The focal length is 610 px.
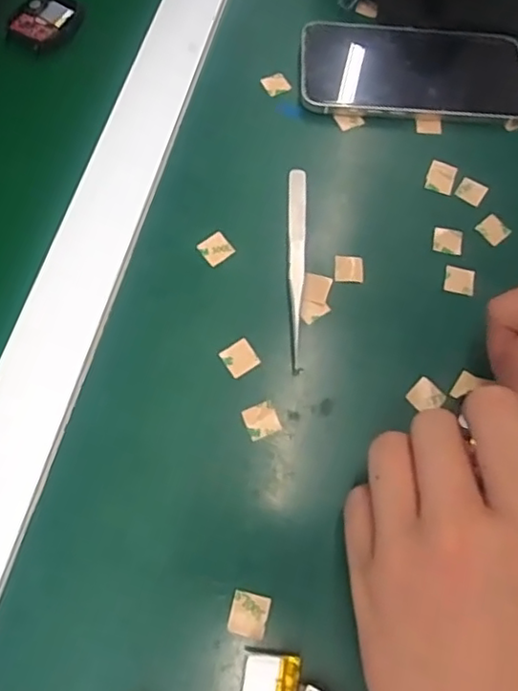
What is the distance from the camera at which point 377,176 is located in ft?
1.16

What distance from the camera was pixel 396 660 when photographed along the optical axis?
0.21m

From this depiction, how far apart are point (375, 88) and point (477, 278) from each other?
0.13 metres

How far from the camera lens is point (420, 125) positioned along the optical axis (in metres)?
0.36

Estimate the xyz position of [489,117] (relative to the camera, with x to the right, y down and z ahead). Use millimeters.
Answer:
(143, -141, 358)

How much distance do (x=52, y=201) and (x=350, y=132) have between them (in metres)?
0.82

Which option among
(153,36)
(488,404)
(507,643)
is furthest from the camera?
(153,36)

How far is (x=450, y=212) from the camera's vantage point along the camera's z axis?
34.1 centimetres

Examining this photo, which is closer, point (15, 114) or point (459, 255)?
point (459, 255)

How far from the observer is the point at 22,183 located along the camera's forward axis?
40.86 inches

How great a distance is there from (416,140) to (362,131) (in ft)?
0.11

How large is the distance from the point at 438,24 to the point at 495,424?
0.30 meters

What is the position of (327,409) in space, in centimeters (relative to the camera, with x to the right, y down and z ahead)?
(3.3, 3.0, 29.9)

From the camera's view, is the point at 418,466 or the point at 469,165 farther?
the point at 469,165

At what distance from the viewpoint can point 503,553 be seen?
20.0 centimetres

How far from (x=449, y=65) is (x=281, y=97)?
4.36 inches

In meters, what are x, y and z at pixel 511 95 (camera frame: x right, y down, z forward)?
(0.159, -0.157, 0.361)

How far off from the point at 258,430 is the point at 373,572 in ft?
0.29

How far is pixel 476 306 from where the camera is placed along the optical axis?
32.0 cm

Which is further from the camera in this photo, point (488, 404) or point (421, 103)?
point (421, 103)

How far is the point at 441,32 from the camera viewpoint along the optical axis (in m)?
0.38

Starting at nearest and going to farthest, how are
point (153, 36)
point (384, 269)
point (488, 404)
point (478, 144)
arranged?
point (488, 404), point (384, 269), point (478, 144), point (153, 36)

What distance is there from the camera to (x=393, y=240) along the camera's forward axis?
1.096 ft
